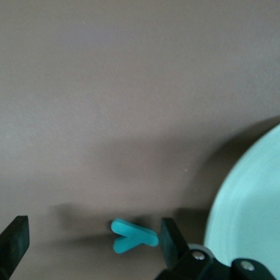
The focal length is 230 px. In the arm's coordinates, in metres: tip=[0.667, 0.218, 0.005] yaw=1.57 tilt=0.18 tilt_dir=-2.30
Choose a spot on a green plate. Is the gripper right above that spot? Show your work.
Green plate: pixel (262, 210)
Going straight down, the gripper lands at: (99, 219)
Error right in the image ≈ 0.112 m
Error up in the image ≈ 0.012 m
Image right, in the arm's axes = (cos(yaw), sin(yaw)) = (cos(1.57), sin(1.57)) = (0.001, 1.000)
Image up, in the arm's axes = (-sin(yaw), cos(yaw)) = (-1.000, 0.001)
Move = error right * image right + error up * image up = 0.112 * (0.001, 1.000) + 0.012 * (-1.000, 0.001) = (-0.012, 0.112) m
New position = tip + move = (0.667, 0.218) + (-0.012, 0.112) = (0.655, 0.330) m
Length of the move = sqrt((-0.012)^2 + 0.112^2) = 0.113 m
Lined up (within 0.02 m)? 0.113 >= 0.02, so no
